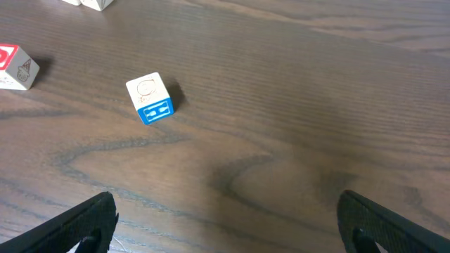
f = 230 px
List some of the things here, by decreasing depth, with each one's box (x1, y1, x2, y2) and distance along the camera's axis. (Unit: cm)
1. white toy block: [0, 44, 39, 90], 20.9 cm
2. white toy block: [126, 72, 174, 124], 19.4 cm

